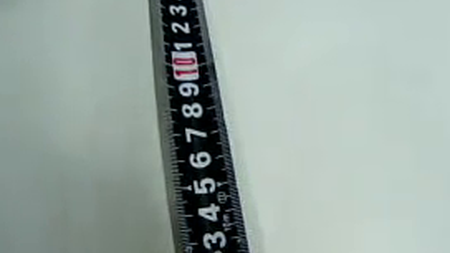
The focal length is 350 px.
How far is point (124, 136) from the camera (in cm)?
14.9
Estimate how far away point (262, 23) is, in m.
0.162
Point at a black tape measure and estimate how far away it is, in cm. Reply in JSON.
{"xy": [202, 187], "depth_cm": 12.7}
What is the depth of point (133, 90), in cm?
15.5
